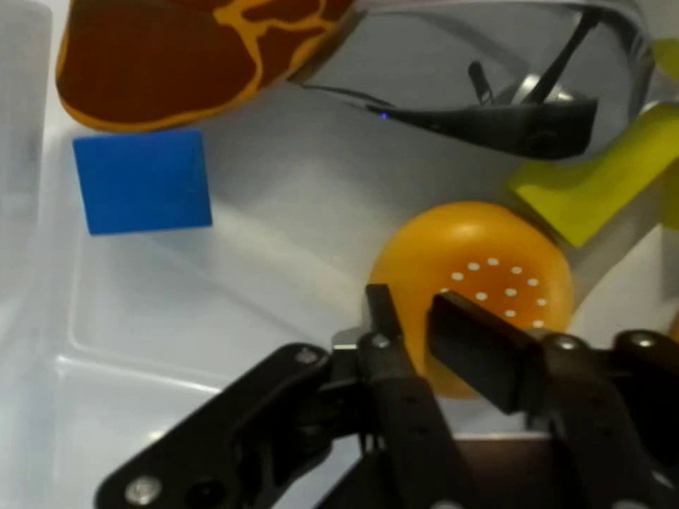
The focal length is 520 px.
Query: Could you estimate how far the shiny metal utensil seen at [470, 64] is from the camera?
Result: 15 centimeters from the camera.
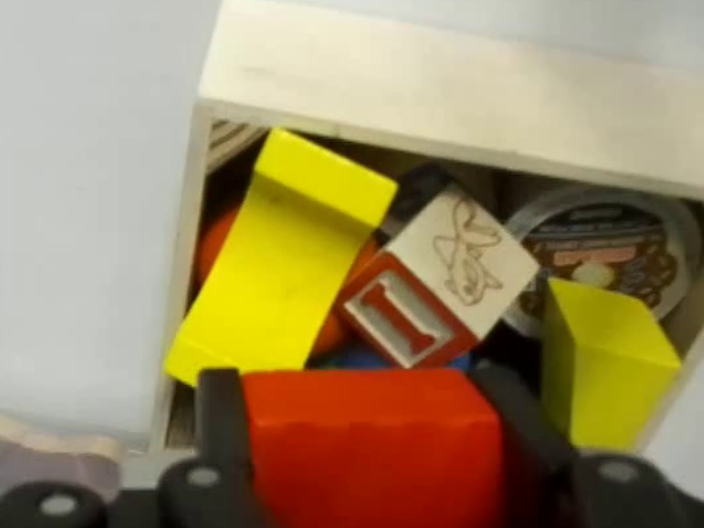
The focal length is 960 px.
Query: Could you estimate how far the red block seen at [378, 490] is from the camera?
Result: 15 centimeters from the camera.
